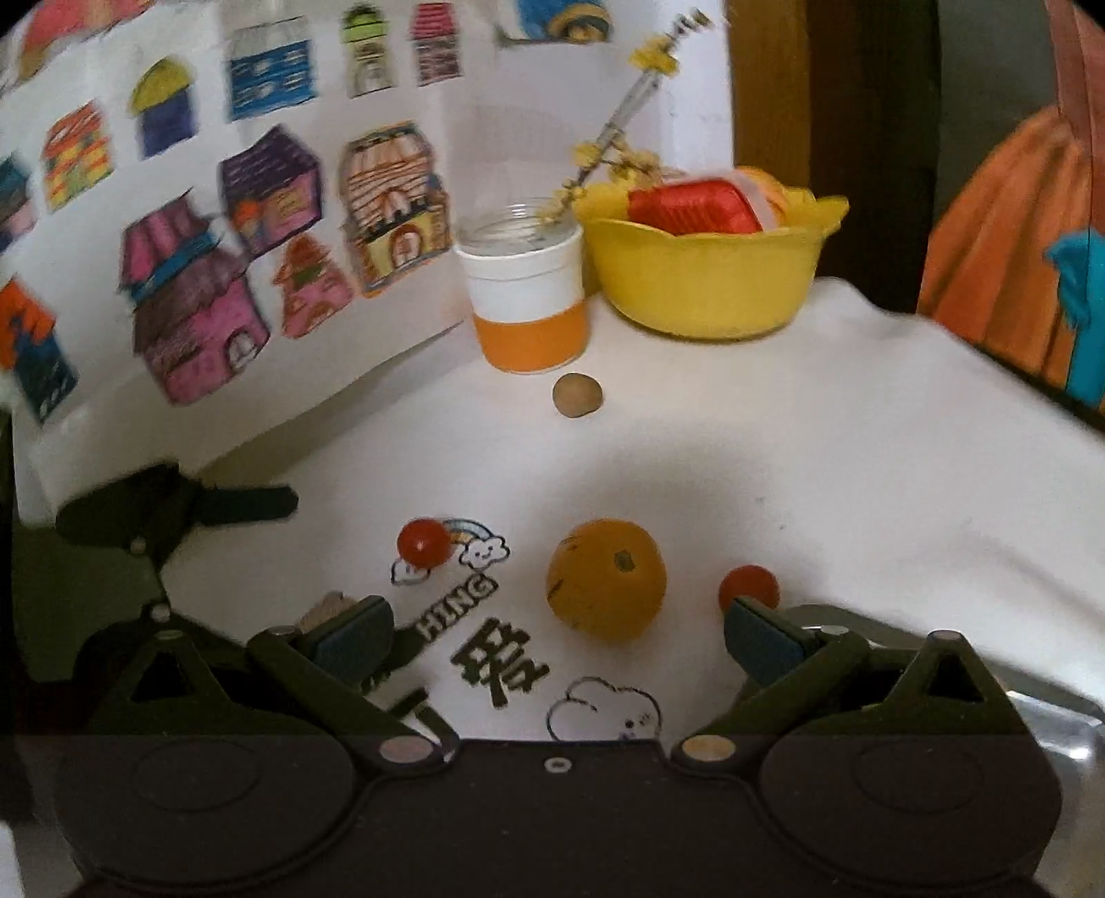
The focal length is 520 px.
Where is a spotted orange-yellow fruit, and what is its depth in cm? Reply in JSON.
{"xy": [608, 578], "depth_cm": 18.1}
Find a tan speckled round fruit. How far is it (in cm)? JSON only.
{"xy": [577, 394], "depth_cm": 30.3}
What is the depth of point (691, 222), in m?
0.31
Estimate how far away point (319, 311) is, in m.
0.27
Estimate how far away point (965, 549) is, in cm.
20.3
